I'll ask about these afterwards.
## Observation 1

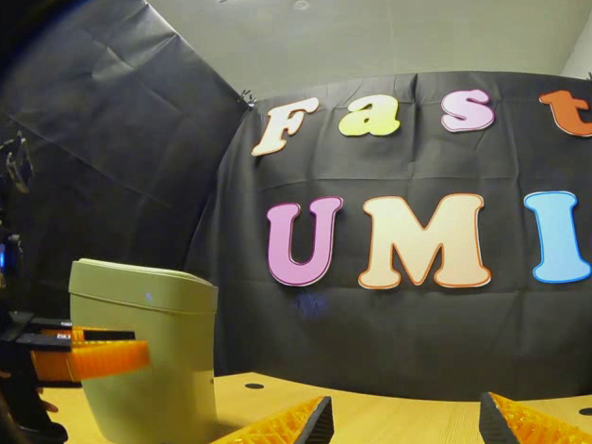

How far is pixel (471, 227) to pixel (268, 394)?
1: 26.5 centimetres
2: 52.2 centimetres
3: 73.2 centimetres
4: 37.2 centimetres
3

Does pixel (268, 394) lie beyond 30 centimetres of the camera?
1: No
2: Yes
2

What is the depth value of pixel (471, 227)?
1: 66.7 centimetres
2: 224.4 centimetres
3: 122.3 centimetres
1

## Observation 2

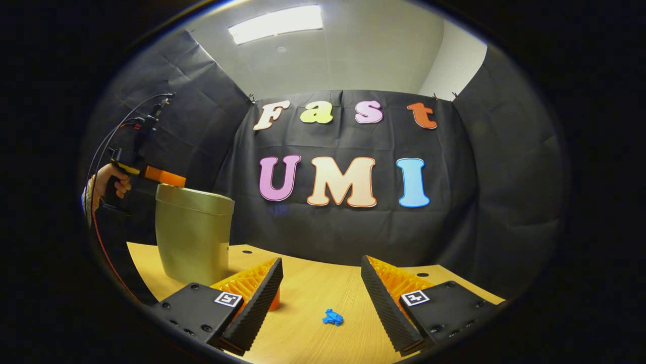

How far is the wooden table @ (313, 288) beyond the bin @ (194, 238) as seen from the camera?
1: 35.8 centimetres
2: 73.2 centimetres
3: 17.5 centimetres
3

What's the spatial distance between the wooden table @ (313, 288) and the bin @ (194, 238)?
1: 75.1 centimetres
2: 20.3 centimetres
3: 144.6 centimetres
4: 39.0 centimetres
4

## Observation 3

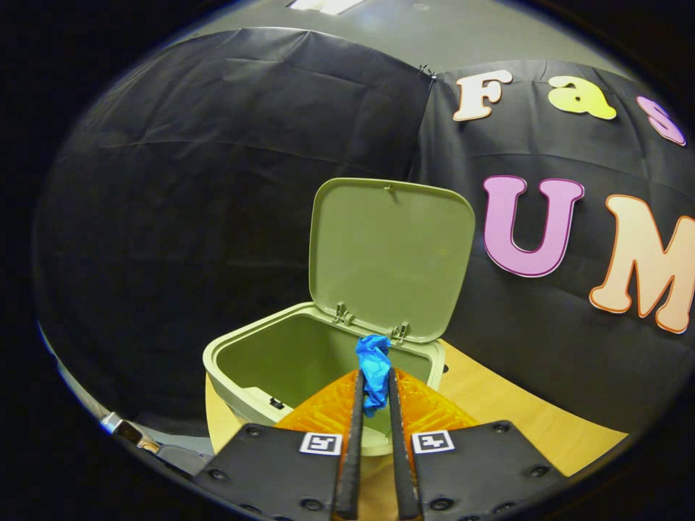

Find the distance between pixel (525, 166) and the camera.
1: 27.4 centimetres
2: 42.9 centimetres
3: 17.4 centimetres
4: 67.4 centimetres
2

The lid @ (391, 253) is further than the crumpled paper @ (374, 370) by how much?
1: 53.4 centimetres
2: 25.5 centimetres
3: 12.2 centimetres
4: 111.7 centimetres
3

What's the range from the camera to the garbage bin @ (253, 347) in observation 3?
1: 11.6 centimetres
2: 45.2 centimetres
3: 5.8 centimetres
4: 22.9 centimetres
4

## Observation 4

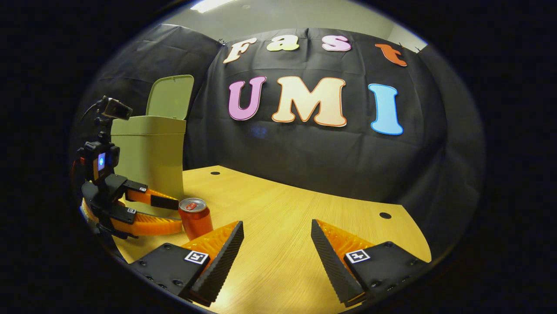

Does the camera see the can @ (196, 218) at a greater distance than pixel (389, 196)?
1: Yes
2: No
2

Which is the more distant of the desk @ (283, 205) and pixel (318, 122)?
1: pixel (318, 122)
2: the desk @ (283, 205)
1

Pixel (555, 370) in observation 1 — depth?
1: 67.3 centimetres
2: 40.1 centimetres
2

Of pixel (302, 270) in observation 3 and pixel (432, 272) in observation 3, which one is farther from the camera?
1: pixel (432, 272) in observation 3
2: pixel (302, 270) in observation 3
2

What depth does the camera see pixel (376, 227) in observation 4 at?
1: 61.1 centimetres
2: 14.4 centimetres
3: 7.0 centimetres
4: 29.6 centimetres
4

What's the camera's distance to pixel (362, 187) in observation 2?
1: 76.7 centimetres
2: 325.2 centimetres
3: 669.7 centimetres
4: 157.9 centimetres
1

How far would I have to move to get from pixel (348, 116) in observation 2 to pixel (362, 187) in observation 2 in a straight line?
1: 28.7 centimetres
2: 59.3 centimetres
2

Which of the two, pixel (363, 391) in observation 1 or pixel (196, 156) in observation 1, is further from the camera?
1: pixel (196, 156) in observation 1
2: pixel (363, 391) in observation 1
1

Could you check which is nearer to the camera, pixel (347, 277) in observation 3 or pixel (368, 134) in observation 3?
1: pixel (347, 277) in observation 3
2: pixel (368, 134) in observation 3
1

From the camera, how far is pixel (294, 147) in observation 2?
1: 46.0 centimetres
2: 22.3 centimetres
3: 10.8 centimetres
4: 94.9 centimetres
4

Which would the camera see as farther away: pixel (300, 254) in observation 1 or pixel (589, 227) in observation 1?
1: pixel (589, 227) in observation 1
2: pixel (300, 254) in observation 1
2

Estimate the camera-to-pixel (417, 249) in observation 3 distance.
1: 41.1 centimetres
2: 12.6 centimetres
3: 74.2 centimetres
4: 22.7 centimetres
4

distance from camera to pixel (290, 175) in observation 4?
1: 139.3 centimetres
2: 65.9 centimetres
2

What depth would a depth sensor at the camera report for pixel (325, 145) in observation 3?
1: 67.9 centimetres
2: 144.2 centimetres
1

